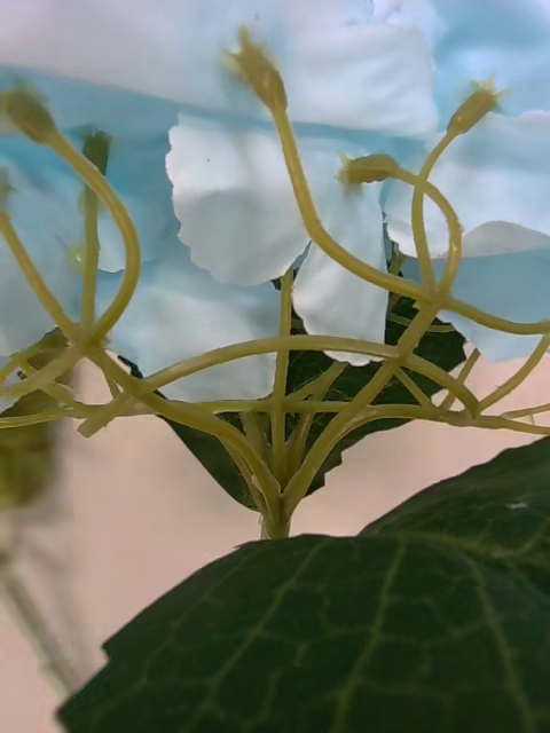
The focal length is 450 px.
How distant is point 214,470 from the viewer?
175 mm

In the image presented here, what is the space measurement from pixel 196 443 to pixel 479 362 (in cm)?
10.7

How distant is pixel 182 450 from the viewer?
0.181 meters

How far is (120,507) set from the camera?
189mm

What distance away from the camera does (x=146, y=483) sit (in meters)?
0.186

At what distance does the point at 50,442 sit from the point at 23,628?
0.298ft

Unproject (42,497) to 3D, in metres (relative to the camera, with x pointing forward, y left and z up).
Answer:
(0.197, 0.099, -0.057)

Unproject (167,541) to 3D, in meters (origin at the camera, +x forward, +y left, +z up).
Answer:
(0.186, 0.042, -0.072)

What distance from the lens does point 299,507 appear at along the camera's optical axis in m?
0.172

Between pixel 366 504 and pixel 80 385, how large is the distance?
0.125 m

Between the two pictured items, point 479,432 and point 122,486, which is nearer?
point 479,432

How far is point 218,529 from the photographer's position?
180 millimetres

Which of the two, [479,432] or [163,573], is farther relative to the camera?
[163,573]

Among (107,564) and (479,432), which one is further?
(107,564)

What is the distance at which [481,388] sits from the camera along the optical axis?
15.4 centimetres

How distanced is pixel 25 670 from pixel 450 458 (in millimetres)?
214

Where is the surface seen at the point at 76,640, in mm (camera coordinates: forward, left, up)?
(200, 87, -123)

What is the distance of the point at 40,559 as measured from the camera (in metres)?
0.201

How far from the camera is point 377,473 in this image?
0.164m

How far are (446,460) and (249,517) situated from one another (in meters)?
0.077
